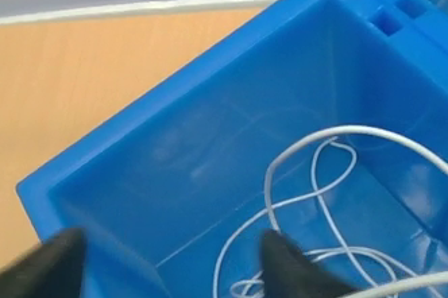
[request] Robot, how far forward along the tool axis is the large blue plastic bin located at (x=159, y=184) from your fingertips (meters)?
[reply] approximately 0.064 m
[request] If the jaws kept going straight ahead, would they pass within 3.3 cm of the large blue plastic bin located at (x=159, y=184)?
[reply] no
